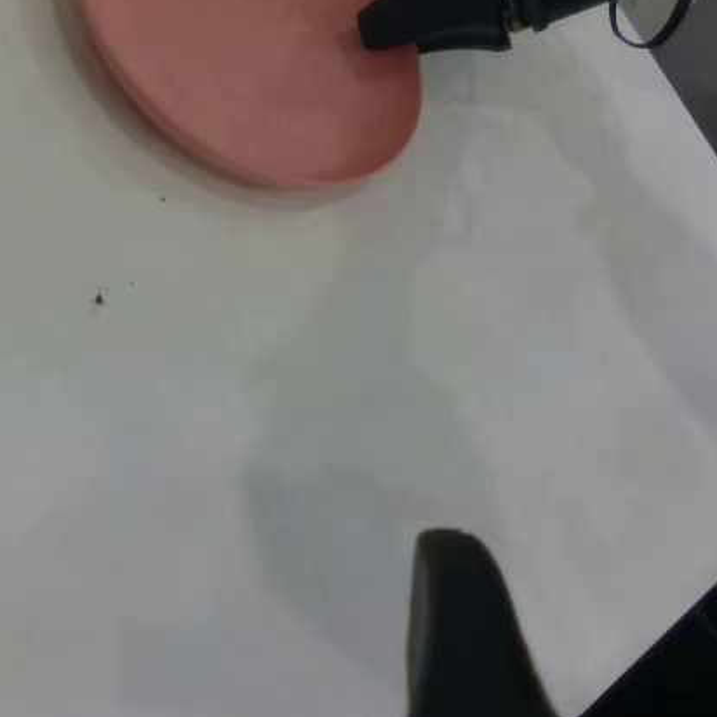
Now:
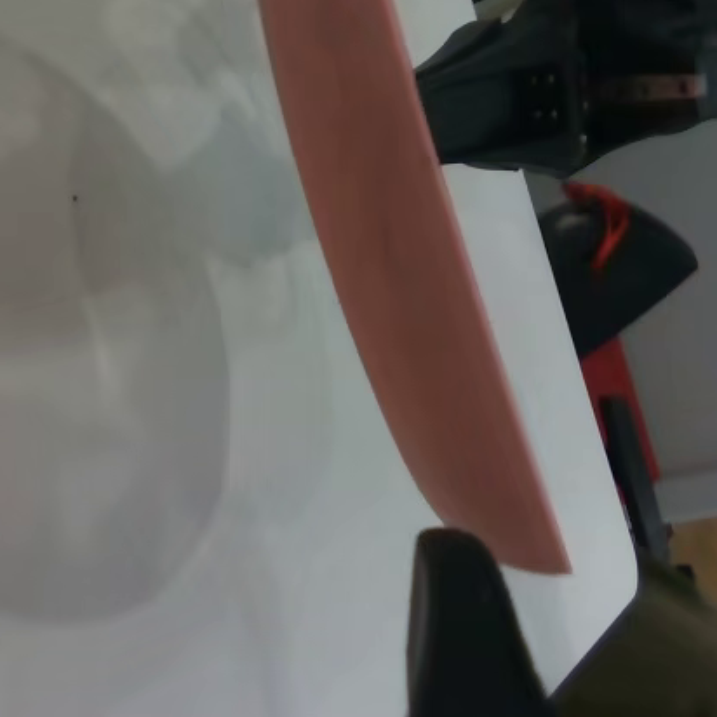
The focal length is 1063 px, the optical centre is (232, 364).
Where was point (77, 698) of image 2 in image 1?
[196, 673]
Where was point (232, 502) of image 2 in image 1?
[299, 515]
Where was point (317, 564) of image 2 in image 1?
[390, 551]
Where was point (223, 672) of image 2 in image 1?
[318, 643]
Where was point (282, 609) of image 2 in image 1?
[363, 590]
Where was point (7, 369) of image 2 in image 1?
[96, 455]
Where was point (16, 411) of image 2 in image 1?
[109, 481]
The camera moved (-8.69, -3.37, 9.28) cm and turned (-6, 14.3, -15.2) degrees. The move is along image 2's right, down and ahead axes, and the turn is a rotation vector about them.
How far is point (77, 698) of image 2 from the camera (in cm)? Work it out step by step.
In image 1: (196, 673)
Lens distortion: small
Without the rotation = (196, 673) rotated by (6, -14.3, 15.2) degrees = (-139, 512)
Disparity in x = -139 − 77 = -216 px
Pixels from centre = -139 − 232 = -371 px
Depth = (focal length × move right − pixels from centre × move ahead) / disparity = (1063 × (-8.69) − (-371) × 9.28) / (-216) = (-9237.47 − (-3442.88)) / (-216) = -5794.59 / (-216) = 26.8 cm
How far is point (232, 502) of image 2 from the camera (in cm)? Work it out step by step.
In image 1: (299, 515)
Lens distortion: small
Without the rotation = (299, 515) rotated by (6, -14.3, 15.2) degrees = (7, 382)
Disparity in x = 7 − 232 = -225 px
Pixels from centre = 7 − 232 = -225 px
Depth = (focal length × move right − pixels from centre × move ahead) / disparity = (1063 × (-8.69) − (-225) × 9.28) / (-225) = (-9237.47 − (-2088)) / (-225) = -7149.47 / (-225) = 31.8 cm
